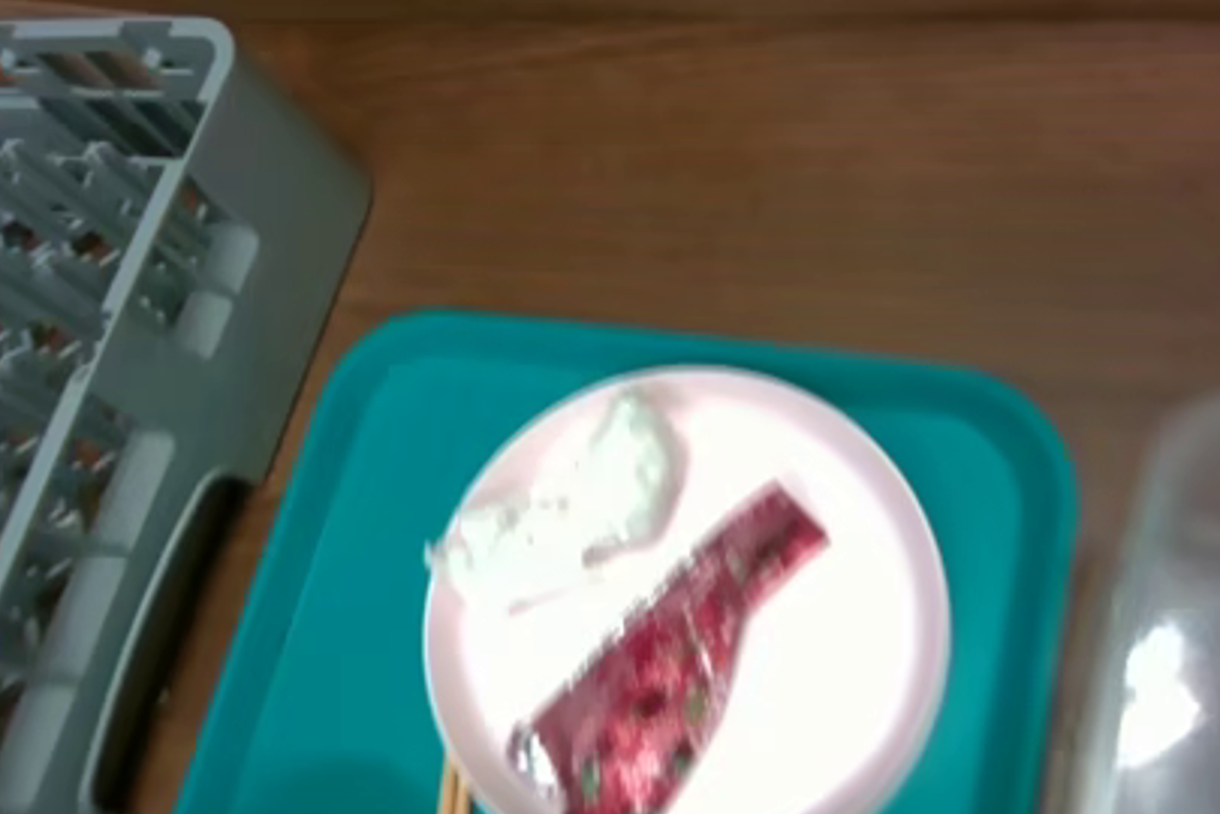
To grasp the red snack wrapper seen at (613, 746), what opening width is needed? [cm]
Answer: About 4.5 centimetres, judging by the image.
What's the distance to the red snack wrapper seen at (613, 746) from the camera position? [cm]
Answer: Maybe 33.4 centimetres.
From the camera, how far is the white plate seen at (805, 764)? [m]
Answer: It's roughly 0.324 metres from the lens.
